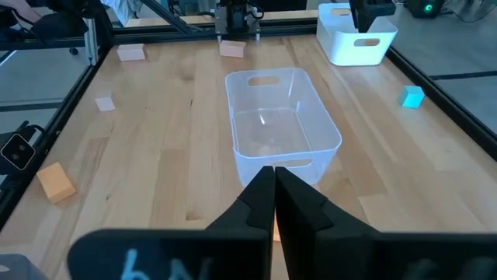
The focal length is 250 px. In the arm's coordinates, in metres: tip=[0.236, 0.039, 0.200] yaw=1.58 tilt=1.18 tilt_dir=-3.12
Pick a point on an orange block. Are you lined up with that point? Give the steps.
Orange block: at (59, 189)
Spot straight below the gripper: below the image
Gap right in the image ≈ -0.277 m
Gap up in the image ≈ 0.136 m
Image right, in the arm's axes = (cos(yaw), sin(yaw)) = (cos(1.58), sin(1.58)) = (-0.009, 1.000)
Image up, in the arm's axes = (-sin(yaw), cos(yaw)) = (-1.000, -0.009)
Move = gap right × image right + gap up × image up = -0.277 × (-0.009, 1.000) + 0.136 × (-1.000, -0.009) = (-0.134, -0.278) m
Goal = tip + move = (0.236, 0.039) + (-0.134, -0.278) = (0.102, -0.239) m
Length of the move = √((-0.134)² + (-0.278)²) = 0.309 m
Lined up (within 0.02 m)? 0.309 ≥ 0.02, so no
